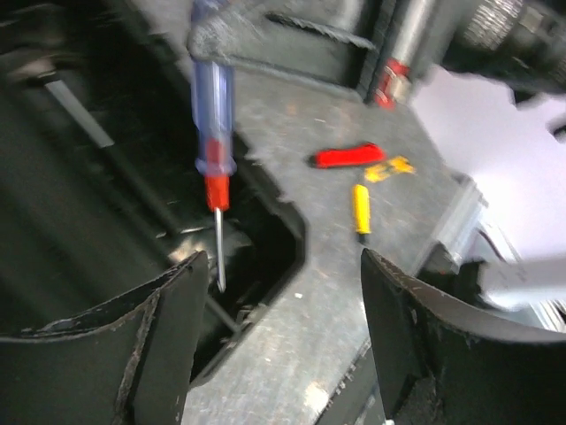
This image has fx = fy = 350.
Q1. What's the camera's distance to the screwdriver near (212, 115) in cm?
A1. Roughly 17.0 cm

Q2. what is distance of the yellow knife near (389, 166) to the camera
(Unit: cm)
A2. Roughly 65.8 cm

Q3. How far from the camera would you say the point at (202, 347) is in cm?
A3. Roughly 30.1 cm

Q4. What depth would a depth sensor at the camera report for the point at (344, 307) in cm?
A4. Roughly 55.8 cm

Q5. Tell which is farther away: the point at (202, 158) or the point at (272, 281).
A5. The point at (272, 281)

